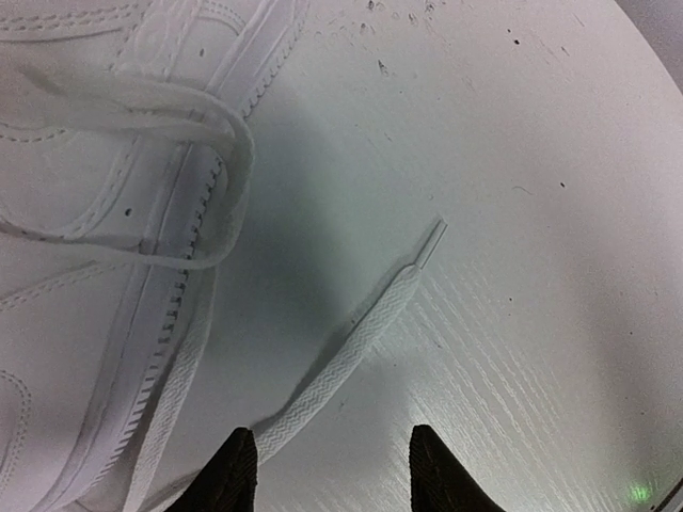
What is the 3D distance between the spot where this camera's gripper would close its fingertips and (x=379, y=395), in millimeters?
28

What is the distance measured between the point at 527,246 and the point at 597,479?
0.117 meters

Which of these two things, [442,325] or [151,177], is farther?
[442,325]

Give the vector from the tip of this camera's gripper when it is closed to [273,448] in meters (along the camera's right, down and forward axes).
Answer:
(-0.023, 0.016, 0.021)

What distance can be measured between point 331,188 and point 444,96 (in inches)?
2.28

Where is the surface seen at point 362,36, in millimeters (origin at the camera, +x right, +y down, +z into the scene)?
(11, -88, 129)

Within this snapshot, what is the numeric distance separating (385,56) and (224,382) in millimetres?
135

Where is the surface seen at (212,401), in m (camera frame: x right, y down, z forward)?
(-0.042, 0.050, 0.116)

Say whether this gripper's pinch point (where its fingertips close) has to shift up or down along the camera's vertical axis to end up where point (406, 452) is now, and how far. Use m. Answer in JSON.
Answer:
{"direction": "down", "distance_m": 0.019}

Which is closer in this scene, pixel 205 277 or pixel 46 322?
pixel 46 322

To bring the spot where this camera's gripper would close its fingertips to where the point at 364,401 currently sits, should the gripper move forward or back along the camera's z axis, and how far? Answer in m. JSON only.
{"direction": "forward", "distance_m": 0.024}

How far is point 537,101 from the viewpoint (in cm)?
12.9

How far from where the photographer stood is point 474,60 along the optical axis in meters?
0.130

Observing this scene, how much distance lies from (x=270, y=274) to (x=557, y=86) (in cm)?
14.6

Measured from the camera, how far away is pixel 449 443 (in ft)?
0.385

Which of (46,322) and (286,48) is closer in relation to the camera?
(46,322)

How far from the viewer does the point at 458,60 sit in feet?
0.425

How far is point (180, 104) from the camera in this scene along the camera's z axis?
0.238ft

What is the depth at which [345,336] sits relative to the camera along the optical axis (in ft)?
0.392

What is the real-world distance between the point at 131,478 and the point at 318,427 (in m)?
0.078

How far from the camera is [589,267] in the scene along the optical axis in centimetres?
12.4

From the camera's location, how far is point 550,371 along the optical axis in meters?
0.121

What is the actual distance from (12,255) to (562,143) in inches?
7.17

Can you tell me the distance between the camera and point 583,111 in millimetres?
130

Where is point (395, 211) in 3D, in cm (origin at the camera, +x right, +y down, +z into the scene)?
(2.1, -1.5, 12.3)
